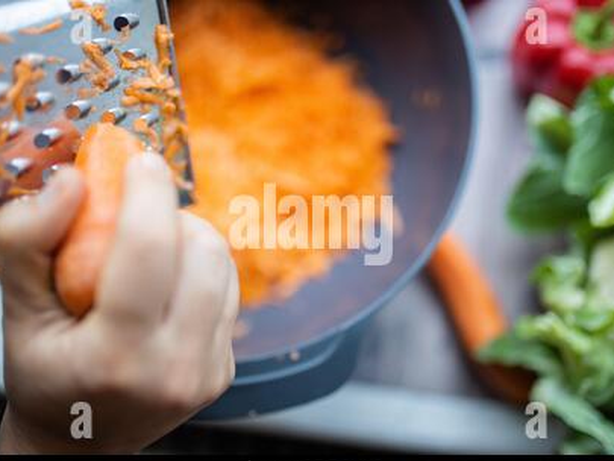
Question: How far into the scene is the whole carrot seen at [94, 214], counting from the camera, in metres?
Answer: It's about 0.550 metres away.

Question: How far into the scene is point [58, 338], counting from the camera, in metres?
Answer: It's about 0.553 metres away.

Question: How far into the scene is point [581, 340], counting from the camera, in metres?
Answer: It's about 0.813 metres away.

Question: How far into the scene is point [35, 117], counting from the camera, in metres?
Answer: It's about 0.585 metres away.

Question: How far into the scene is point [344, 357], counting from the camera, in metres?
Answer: It's about 0.798 metres away.

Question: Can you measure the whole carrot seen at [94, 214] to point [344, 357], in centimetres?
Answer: Estimated: 28.8 centimetres.

